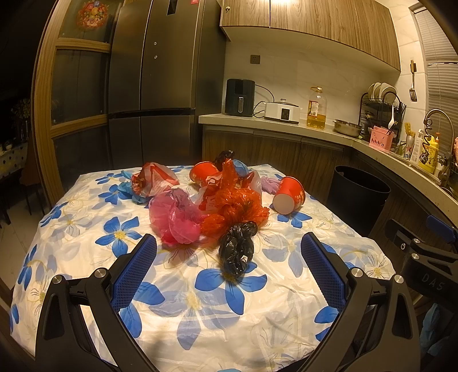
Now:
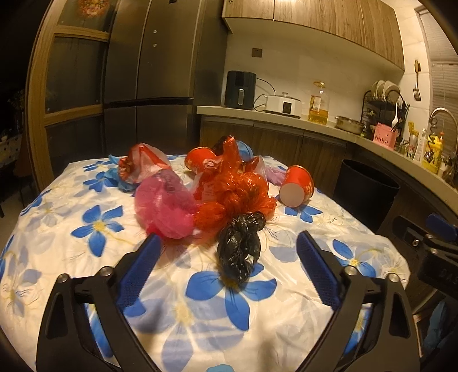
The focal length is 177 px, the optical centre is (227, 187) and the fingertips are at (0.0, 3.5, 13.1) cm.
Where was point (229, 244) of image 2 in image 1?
[227, 247]
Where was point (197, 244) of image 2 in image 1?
[203, 248]
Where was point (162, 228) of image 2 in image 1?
[176, 236]
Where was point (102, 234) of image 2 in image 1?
[123, 242]
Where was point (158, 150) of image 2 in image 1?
[167, 168]
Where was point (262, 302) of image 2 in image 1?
[255, 293]
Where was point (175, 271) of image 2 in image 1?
[186, 269]
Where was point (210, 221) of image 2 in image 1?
[213, 229]
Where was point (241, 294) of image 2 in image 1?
[238, 286]
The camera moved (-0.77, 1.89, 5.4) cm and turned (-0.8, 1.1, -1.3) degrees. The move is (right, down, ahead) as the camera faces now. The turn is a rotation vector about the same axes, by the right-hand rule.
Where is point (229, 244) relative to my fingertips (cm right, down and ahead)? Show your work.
In image 1: (227, 247)
Lens distortion: small
Without the rotation = (227, 247) rotated by (0.8, -1.1, 1.3) degrees = (222, 244)
Shift in x = 222 - 229 = -7 px, too small to triangulate
Depth: about 17.6 cm
Right of the camera: about 0.2 cm
Down from the camera: about 5.9 cm
Offset = (right, down, depth) - fingertips = (0.2, 5.9, 17.6) - (0.0, 3.5, 13.1) = (0.2, 2.4, 4.5) cm
Would the fingertips close on that exact spot? no
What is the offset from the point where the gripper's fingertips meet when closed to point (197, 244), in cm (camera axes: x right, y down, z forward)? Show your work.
In image 1: (203, 248)
Lens distortion: small
Without the rotation = (203, 248) rotated by (0.8, -1.1, 1.3) degrees = (198, 245)
Shift in x = 198 - 197 = 1 px, too small to triangulate
Depth: about 22.2 cm
Right of the camera: about -4.0 cm
Down from the camera: about 7.6 cm
Offset = (right, down, depth) - fingertips = (-4.0, 7.6, 22.2) - (0.0, 3.5, 13.1) = (-4.0, 4.1, 9.1) cm
Would the fingertips close on that exact spot? no
